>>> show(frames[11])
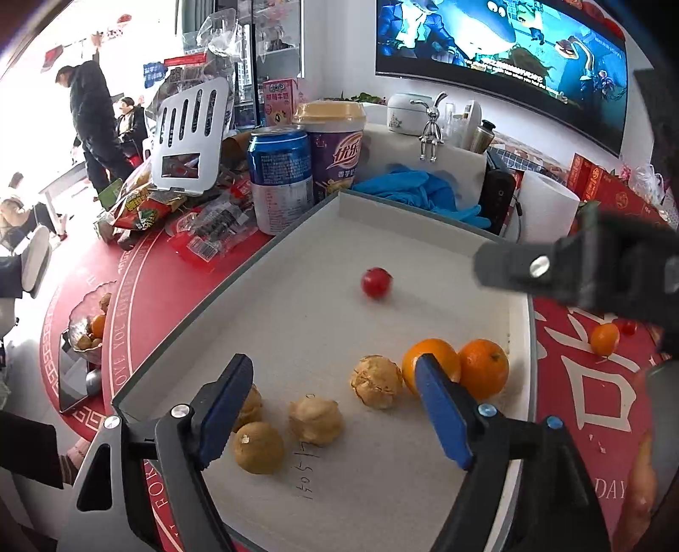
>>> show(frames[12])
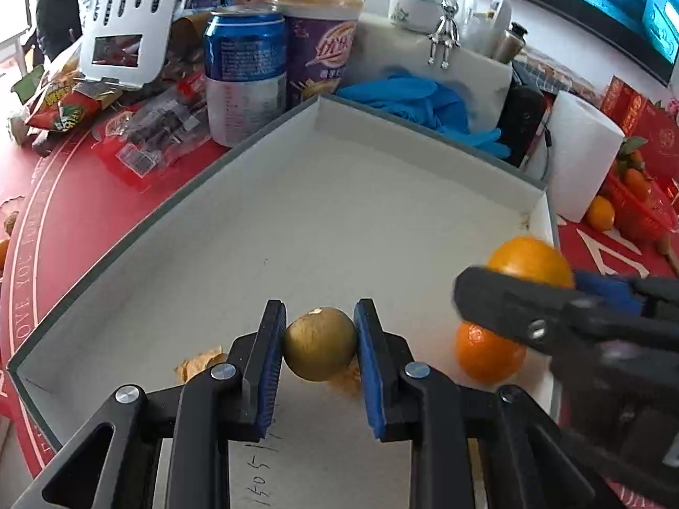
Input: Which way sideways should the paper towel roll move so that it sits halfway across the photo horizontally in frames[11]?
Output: left
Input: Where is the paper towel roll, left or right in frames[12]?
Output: right
